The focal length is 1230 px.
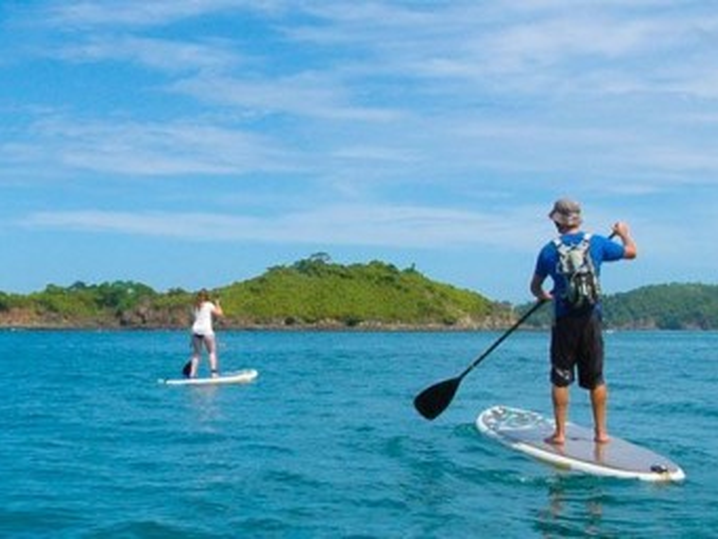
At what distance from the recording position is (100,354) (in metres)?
55.3

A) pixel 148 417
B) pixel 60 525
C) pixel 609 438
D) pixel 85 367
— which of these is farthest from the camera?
pixel 85 367

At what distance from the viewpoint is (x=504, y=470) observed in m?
12.0

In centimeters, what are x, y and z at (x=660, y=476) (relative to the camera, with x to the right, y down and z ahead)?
(269, 186, 1124)

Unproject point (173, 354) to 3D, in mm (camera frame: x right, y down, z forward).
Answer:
(-8541, 3942, 56108)

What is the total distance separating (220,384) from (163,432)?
1127 centimetres

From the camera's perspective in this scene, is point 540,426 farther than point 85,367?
No

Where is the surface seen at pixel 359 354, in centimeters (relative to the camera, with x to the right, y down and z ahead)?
(-2, 396, 5704)

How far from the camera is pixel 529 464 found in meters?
12.4

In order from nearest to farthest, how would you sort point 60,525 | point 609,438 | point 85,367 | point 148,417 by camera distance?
point 60,525 < point 609,438 < point 148,417 < point 85,367

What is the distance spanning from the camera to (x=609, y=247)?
12.3 meters

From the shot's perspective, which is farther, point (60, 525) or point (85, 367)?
point (85, 367)

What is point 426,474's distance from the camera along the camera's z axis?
38.5 feet

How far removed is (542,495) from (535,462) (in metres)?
2.02

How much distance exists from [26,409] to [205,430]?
195 inches

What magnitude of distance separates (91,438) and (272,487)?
467cm

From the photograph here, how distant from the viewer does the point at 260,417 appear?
59.0 ft

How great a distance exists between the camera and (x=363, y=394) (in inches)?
938

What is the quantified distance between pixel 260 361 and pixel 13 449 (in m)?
33.2

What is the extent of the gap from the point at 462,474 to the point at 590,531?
2853 millimetres

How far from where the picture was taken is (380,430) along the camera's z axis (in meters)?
15.9

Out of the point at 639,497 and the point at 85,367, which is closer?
the point at 639,497

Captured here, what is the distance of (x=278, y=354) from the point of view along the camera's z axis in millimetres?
56694
